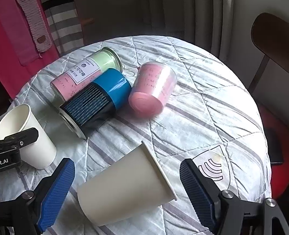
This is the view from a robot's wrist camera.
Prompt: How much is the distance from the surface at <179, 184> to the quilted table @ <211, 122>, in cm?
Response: 11.0 cm

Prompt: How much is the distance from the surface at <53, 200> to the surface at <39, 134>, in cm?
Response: 14.8 cm

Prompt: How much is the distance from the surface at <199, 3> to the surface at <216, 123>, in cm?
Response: 71.5 cm

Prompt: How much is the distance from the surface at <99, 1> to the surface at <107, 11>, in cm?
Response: 12.1 cm

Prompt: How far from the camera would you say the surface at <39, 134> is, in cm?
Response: 19.0 cm

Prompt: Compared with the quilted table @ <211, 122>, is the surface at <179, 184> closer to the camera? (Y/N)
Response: Y

